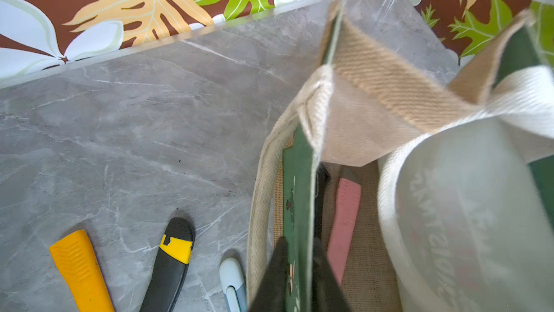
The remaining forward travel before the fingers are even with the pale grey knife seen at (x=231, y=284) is 87 mm.
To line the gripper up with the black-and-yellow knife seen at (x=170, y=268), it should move 151 mm to the left and 161 mm down.
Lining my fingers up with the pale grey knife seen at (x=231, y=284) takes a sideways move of 79 mm to the left.
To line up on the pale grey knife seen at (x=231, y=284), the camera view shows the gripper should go down.
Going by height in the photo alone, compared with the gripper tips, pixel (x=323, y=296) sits lower.
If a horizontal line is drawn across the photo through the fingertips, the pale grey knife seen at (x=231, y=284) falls below it.
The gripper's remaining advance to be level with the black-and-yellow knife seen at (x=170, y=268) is 93 mm.
